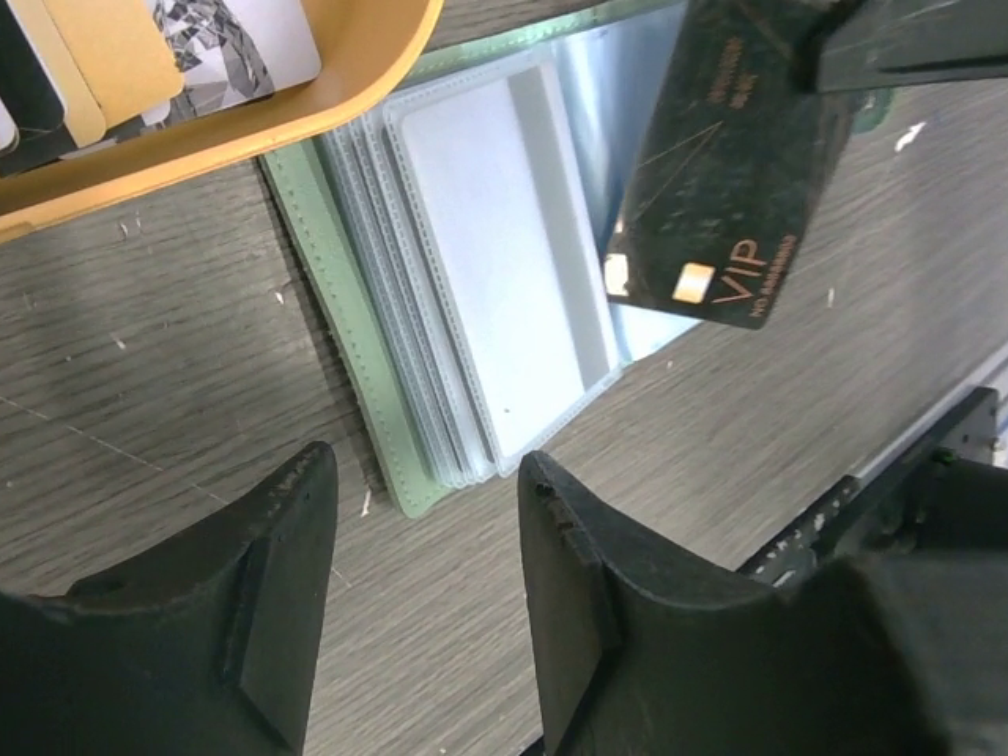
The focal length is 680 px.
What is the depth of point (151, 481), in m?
0.142
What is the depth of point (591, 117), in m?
0.178
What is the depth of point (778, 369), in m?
0.280
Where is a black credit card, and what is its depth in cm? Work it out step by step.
Pixel: (748, 134)
Endpoints: (651, 125), (826, 184)
Size in the image = √((826 − 651)² + (184 − 125)²) = 185 px
Actual size ≈ 4.9 cm
Depth = focal length × actual size ÷ size in the image = 680 × 4.9 ÷ 185 = 18.0 cm
